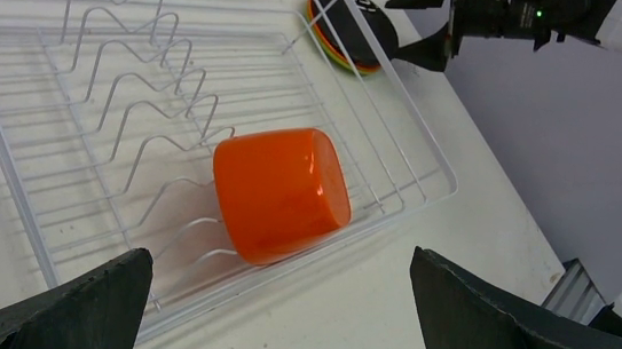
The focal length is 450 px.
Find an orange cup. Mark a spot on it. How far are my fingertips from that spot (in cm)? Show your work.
Where the fingertips would meet: pixel (275, 277), depth ≈ 14.8 cm
Orange cup: pixel (278, 180), depth ≈ 33.0 cm
Ahead = object depth − fingertip depth = 33.0 − 14.8 = 18.2 cm
Right of the fingertips ≈ -0.8 cm
Down from the fingertips ≈ -4.2 cm
Distance = √(ahead² + right² + down²) = √(18.2² + (-0.8)² + (-4.2)²) = 18.7 cm
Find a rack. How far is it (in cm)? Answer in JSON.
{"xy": [167, 85], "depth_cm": 46.1}
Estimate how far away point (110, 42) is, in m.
0.447
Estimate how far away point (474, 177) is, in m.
0.752
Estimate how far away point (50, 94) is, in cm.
38.9
